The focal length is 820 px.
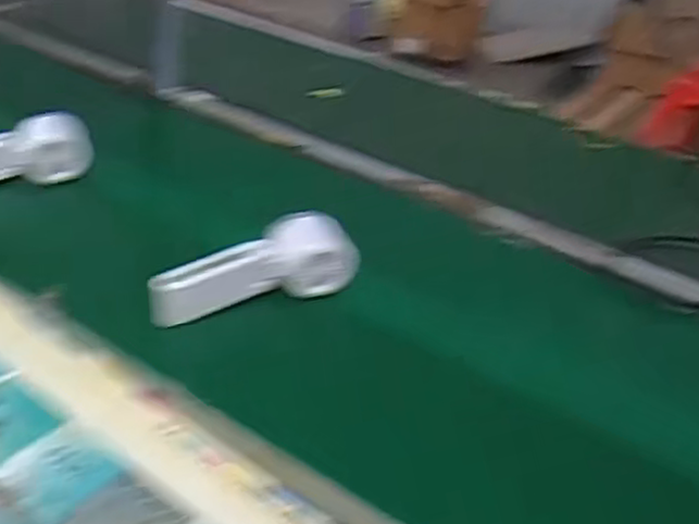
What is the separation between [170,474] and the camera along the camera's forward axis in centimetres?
49.3

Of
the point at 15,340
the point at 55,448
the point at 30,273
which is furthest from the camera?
the point at 30,273

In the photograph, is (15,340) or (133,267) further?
(133,267)

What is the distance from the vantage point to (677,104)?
2.50 meters

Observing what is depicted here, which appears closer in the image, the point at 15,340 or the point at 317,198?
the point at 15,340

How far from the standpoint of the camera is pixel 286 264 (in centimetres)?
67.7

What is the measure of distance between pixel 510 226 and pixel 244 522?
0.45m

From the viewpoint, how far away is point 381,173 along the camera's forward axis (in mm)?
903

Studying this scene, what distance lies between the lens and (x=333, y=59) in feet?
3.51

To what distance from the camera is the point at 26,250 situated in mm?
798

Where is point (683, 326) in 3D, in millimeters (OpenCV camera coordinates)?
(273, 54, 711)

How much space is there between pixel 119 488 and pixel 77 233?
39.4cm

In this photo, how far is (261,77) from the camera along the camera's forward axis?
1.11 m

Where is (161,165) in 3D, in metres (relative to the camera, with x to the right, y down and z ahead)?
(-0.201, -0.103, 0.858)

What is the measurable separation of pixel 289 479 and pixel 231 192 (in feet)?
1.28

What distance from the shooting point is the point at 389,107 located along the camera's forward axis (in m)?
1.07

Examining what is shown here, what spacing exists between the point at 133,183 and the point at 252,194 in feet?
0.41

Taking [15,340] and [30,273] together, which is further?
[30,273]

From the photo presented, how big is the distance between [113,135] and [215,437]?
49.1 centimetres

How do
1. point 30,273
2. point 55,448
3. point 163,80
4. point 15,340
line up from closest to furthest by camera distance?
point 55,448 < point 15,340 < point 30,273 < point 163,80

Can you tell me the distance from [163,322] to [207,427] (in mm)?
144

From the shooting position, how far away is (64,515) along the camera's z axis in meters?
0.46

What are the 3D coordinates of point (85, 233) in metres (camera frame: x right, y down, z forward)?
(-0.269, -0.030, 0.812)
